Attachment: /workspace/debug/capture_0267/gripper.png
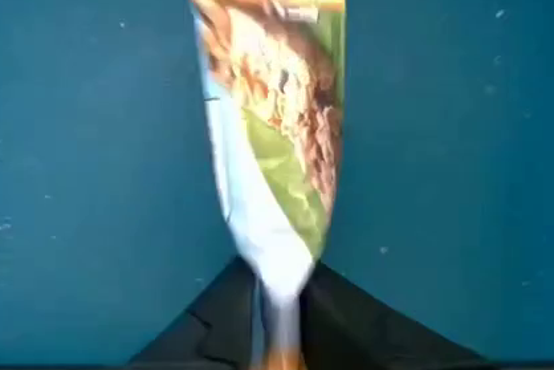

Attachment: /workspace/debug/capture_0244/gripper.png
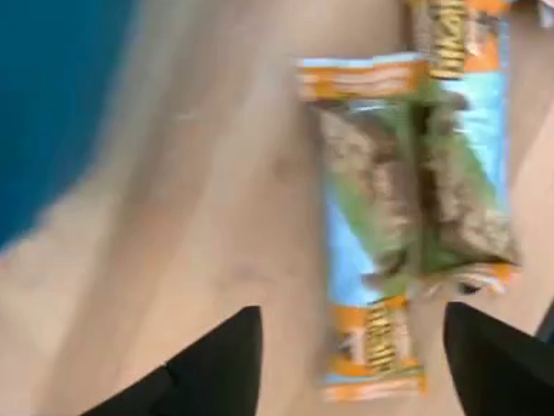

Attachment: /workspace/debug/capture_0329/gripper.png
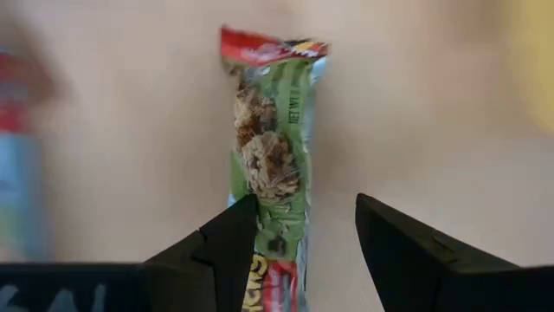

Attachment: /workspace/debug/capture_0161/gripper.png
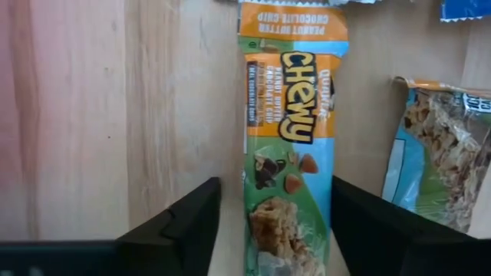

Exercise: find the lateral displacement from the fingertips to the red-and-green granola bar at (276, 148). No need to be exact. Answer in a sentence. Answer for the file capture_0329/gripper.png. Lining my fingers up with the red-and-green granola bar at (276, 148) takes a sideways move of 1 cm to the left.
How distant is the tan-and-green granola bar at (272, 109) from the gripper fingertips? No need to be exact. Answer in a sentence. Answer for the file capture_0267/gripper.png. The separation between the fingertips and the tan-and-green granola bar at (272, 109) measures 4 cm.
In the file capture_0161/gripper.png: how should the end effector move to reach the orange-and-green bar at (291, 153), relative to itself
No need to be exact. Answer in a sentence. Along the gripper's own axes, the orange-and-green bar at (291, 153) is offset from the fingertips by 0 cm to the right, 3 cm up and 3 cm back.
